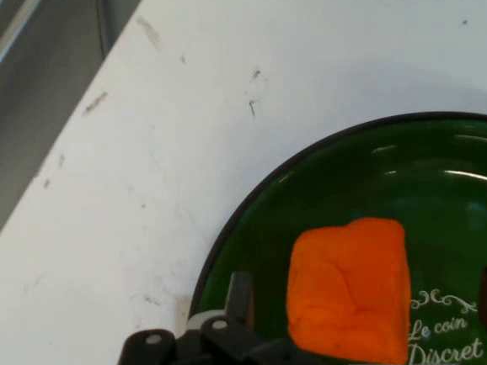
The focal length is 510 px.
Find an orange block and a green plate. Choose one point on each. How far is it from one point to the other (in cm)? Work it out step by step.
Orange block: at (349, 297), depth ≈ 20.1 cm
Green plate: at (452, 175), depth ≈ 25.0 cm
Offset in the image plane ≈ 7.6 cm
Depth offset = 25.0 − 20.1 = 4.9 cm
Distance = √(offset in the image plane² + depth offset²) = √(7.6² + 4.9²) = 9.0 cm
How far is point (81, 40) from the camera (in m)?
0.55
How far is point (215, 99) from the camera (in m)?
0.30
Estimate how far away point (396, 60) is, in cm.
27.9
